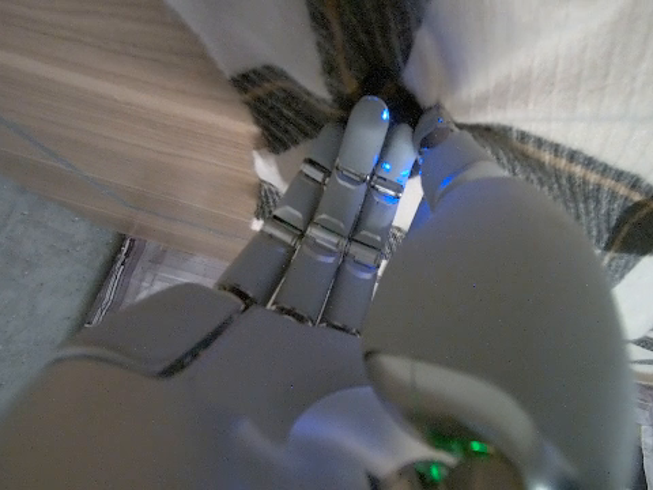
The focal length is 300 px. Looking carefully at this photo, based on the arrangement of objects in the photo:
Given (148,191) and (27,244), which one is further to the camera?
(27,244)

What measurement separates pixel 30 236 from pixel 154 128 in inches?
23.29

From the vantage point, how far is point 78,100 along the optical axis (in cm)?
19.6

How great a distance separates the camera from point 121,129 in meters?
0.21

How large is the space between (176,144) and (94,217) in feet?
1.08

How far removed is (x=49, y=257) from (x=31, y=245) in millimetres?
43

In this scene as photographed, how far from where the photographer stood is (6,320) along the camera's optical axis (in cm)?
61.1

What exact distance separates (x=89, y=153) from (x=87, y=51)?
0.12 meters

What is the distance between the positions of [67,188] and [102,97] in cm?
23.2

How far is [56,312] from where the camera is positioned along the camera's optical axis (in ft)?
2.29

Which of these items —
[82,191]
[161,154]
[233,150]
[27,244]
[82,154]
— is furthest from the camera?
[27,244]

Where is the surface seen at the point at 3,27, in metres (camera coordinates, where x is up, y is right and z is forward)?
(0.090, -0.143, 0.160)

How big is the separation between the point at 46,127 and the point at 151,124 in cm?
10.0

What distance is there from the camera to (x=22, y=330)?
2.107 feet

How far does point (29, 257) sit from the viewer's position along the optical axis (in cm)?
62.1

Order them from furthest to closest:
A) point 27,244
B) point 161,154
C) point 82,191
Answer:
point 27,244 → point 82,191 → point 161,154

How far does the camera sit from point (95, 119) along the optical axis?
0.684 ft

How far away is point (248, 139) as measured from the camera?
0.590 ft

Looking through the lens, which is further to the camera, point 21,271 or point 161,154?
point 21,271

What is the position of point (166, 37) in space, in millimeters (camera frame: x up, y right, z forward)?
(78, -64, 137)

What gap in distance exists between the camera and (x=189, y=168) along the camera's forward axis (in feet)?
0.75

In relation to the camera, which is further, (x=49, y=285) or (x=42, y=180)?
(x=49, y=285)

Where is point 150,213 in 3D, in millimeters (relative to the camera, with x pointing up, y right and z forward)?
(30, -183, 349)
